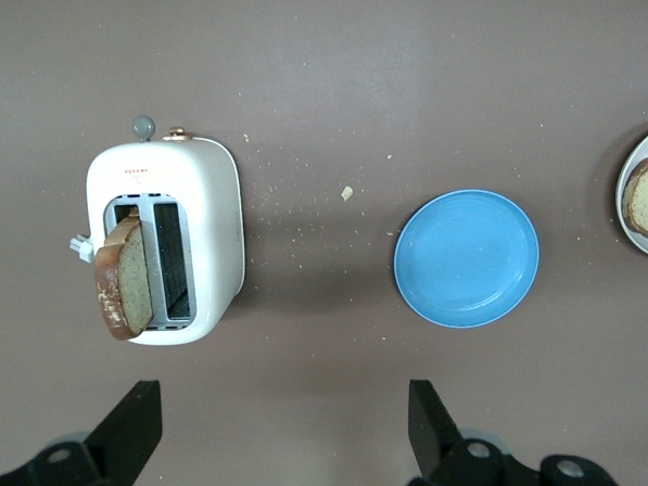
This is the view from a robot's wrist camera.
The lateral correction needed for the toaster located at (169,242) is to the left.
To be level with the toaster located at (169,242), the gripper must still advance 313 millimeters.
Relative to where the jaws point in the wrist view, the toaster located at (169,242) is 21 millimeters up.
